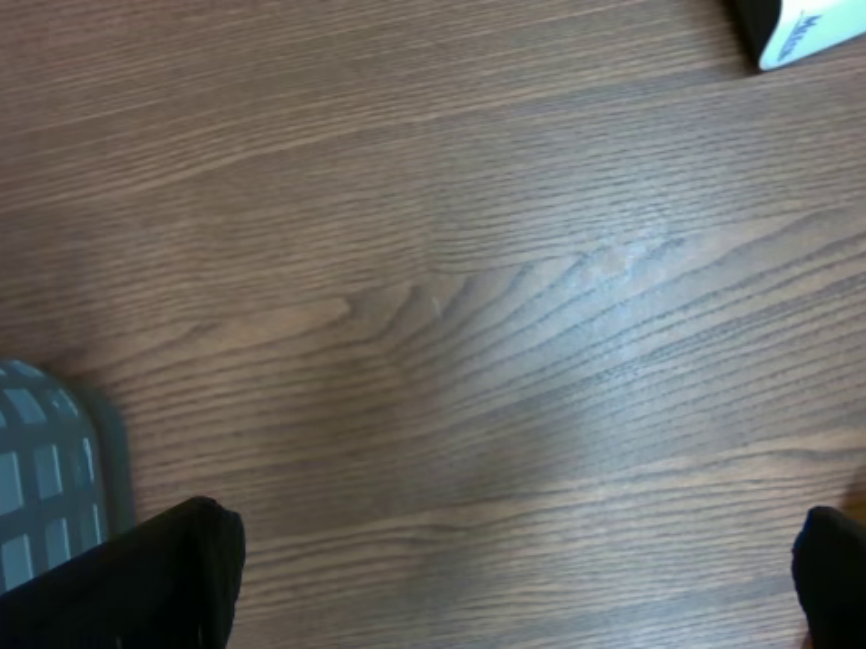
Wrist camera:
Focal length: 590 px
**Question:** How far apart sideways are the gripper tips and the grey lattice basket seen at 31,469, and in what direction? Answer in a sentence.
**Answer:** The left/right displacement of the grey lattice basket seen at 31,469 relative to the tool tip is 7.6 in left.

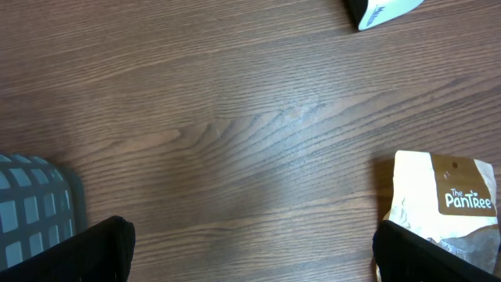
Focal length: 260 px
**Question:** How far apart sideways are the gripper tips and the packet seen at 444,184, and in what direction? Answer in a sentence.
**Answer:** The left/right displacement of the packet seen at 444,184 relative to the tool tip is 8.1 in right.

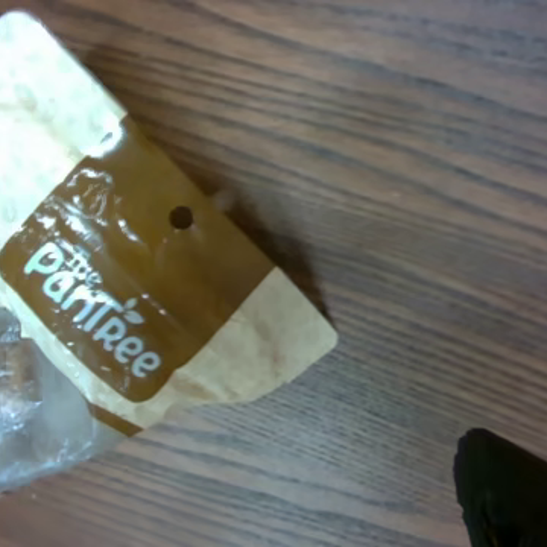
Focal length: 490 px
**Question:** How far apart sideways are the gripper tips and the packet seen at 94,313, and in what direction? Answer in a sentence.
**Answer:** The left/right displacement of the packet seen at 94,313 relative to the tool tip is 1.6 in left.

